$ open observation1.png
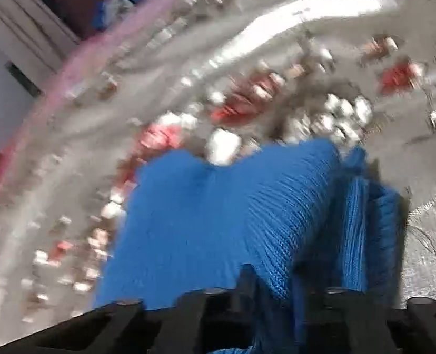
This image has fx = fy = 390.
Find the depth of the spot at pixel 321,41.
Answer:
about 33.4 cm
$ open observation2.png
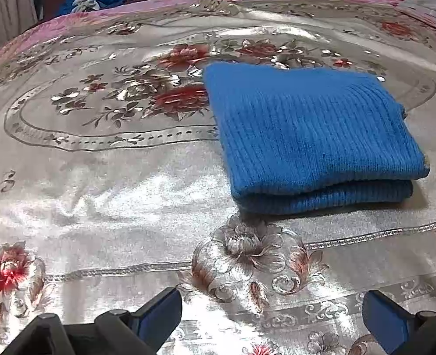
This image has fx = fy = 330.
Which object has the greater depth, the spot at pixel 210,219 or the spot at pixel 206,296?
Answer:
the spot at pixel 210,219
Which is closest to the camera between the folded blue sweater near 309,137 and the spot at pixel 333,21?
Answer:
the folded blue sweater near 309,137
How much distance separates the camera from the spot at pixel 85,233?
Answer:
about 25.9 cm
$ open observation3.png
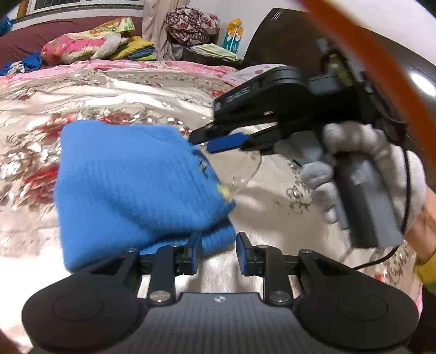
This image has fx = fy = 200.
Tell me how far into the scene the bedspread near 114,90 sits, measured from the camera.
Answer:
about 44.3 cm
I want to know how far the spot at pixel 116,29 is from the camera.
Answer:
about 109.1 cm
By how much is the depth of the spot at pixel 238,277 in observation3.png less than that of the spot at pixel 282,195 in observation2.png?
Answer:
6.2 cm
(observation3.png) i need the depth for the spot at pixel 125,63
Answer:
about 77.5 cm
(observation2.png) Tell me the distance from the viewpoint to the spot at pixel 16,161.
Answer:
about 34.4 cm
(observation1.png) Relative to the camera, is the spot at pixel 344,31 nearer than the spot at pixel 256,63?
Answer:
yes
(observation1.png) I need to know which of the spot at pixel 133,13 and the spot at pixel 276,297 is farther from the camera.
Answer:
the spot at pixel 133,13
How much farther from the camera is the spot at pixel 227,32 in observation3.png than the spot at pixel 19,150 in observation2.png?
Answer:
108.0 cm
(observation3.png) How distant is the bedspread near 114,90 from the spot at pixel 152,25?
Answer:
about 160.6 cm
